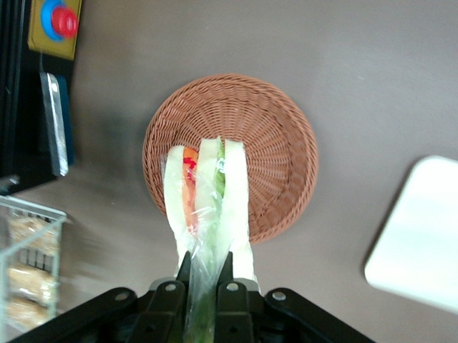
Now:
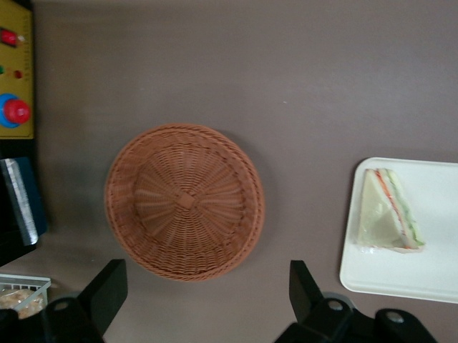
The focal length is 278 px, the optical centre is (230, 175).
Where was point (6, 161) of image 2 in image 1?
[48, 76]
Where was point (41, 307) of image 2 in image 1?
[55, 240]
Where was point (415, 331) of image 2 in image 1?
on the gripper
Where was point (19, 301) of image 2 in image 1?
[32, 229]
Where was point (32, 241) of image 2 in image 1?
[61, 171]
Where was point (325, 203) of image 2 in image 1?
[372, 193]
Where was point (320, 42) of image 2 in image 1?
[421, 16]
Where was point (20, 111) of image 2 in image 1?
[68, 23]
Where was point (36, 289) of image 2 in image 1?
[51, 221]
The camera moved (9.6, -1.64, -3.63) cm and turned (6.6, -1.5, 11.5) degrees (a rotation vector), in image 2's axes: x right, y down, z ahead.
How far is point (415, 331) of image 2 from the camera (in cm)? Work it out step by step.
In image 1: it moves with the camera, so can't triangulate
Depth by eye ≈ 8.9 cm
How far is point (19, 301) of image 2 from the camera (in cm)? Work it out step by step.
In image 1: (32, 229)
Lens distortion: small
Corrected for the turn = (32, 229) rotated by (-6.6, 1.5, -11.5) degrees = (54, 301)
Disparity in x = 54 - 19 = 35 px
Pixels from centre = 54 - 230 = -176 px
Depth = (focal length × move right - pixels from centre × move ahead) / disparity = (278 × 9.6 - (-176) × (-3.63)) / 35 = (2668.8 - 638.88) / 35 = 2029.92 / 35 = 58.0 cm
